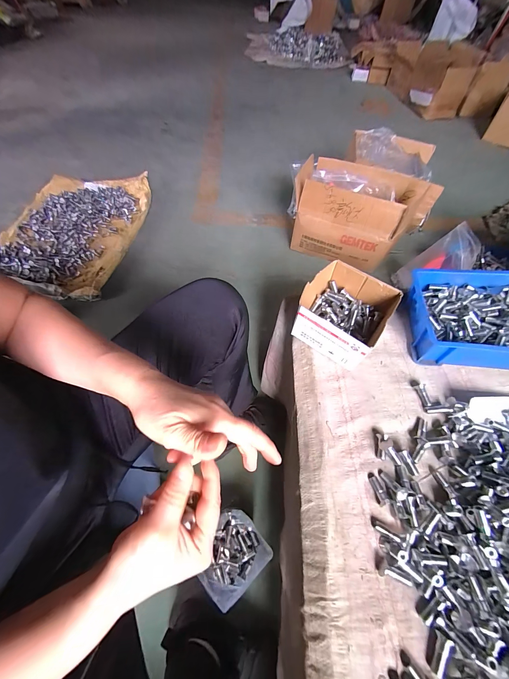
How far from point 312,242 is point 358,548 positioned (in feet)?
3.122

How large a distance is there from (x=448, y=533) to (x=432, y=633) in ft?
0.335

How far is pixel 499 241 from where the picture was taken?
4.096 feet

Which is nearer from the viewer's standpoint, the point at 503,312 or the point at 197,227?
the point at 503,312

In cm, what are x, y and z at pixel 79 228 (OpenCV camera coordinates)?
(-73.9, -46.9, 113.8)

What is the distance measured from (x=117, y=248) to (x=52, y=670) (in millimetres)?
1116

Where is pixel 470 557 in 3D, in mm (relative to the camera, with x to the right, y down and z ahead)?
(257, 260, 320)

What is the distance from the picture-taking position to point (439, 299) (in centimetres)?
51.0

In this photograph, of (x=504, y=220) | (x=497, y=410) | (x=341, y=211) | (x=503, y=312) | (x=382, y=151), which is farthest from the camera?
(x=504, y=220)

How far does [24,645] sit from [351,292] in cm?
57.8

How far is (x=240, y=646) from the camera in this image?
0.436m

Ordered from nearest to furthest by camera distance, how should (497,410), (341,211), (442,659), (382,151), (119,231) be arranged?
(442,659), (497,410), (341,211), (382,151), (119,231)

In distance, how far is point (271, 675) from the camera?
45.0 cm

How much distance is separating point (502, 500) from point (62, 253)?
138.6cm

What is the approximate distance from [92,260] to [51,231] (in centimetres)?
27.7

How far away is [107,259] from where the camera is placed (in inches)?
40.53

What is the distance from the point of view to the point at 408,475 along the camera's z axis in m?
0.384

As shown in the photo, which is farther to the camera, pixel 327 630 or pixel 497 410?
pixel 497 410

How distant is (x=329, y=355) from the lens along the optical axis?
476mm

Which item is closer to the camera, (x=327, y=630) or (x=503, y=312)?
(x=327, y=630)

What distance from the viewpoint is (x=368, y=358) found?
19.28 inches

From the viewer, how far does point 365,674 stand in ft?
0.920

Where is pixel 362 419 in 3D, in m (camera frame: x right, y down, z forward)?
(0.173, 0.127, 0.429)
